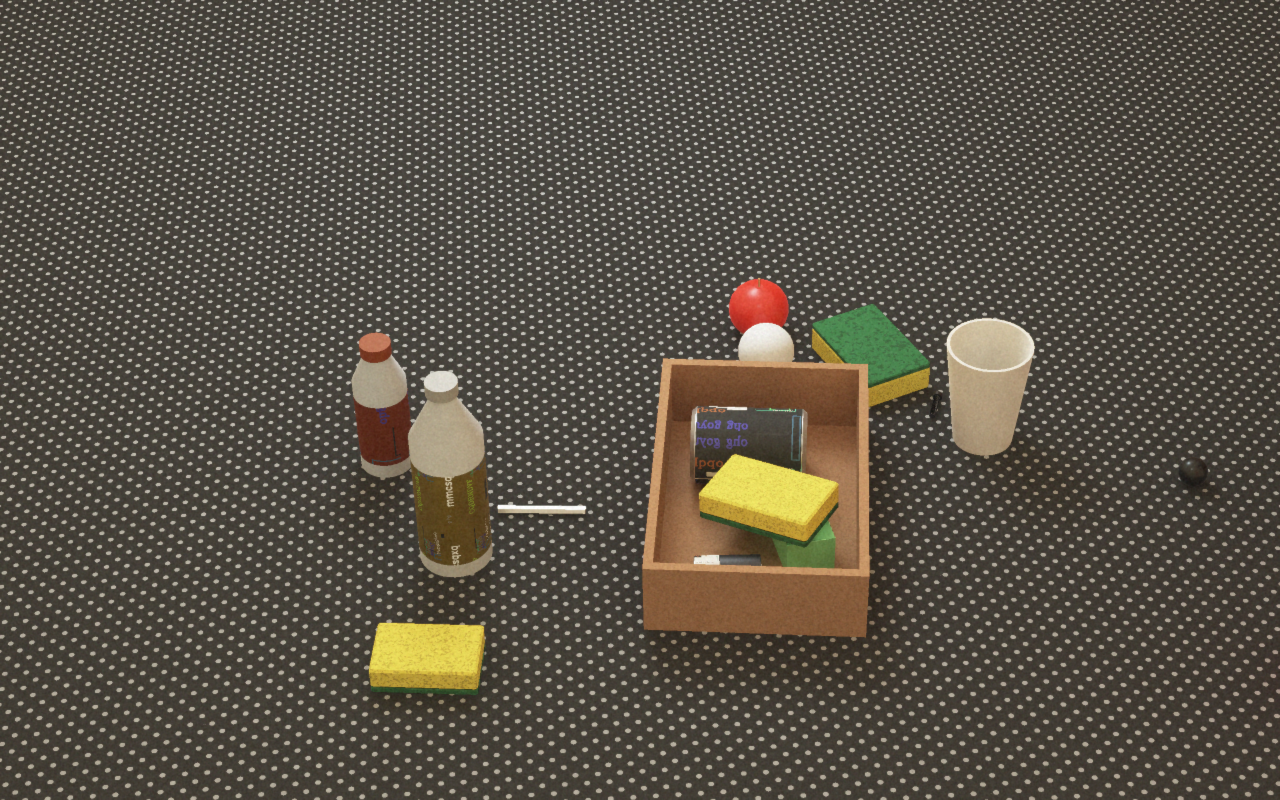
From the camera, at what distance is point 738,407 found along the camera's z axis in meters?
2.315

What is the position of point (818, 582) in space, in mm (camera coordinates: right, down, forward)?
(157, 161, 2134)

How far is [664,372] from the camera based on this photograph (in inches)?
92.63

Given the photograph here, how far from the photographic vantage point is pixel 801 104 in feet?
9.383

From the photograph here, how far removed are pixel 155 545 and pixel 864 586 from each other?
26.52 inches

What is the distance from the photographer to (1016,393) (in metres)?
2.314

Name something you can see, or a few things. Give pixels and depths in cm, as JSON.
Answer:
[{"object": "ball", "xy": [766, 344], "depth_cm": 242.3}]

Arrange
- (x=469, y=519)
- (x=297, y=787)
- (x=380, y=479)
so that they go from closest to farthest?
(x=297, y=787) < (x=469, y=519) < (x=380, y=479)

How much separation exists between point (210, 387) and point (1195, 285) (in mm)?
1039

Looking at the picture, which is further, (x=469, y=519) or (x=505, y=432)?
(x=505, y=432)

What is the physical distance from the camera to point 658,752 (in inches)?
81.51

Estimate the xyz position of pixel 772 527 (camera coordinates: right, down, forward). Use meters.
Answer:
(0.120, 0.116, 2.198)

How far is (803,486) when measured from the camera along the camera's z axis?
2223 millimetres

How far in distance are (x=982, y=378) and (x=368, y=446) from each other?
591 millimetres

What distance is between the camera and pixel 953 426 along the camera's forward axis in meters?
2.367

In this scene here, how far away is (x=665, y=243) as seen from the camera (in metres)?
2.648

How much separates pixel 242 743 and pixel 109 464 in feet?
1.354

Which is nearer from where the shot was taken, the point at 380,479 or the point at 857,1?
the point at 380,479
